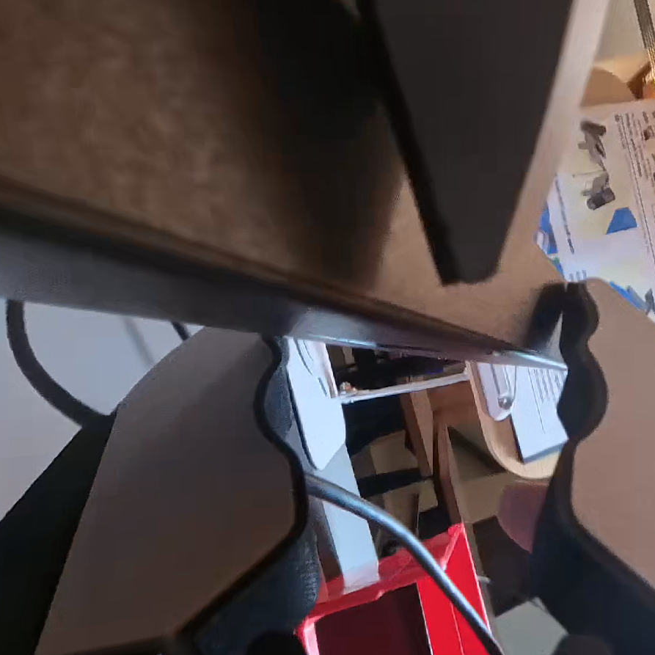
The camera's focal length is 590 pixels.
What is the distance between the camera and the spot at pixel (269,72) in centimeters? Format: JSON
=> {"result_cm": 4}
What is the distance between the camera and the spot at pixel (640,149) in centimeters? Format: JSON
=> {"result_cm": 51}
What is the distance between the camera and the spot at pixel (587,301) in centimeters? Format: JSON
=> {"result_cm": 11}
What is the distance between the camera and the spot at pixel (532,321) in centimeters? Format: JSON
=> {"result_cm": 10}
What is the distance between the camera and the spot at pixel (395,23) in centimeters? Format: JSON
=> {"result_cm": 4}
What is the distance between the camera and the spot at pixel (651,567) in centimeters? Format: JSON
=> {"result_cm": 6}
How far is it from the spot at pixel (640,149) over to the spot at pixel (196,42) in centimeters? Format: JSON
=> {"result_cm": 58}
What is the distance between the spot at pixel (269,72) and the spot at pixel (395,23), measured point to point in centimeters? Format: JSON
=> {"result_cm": 1}
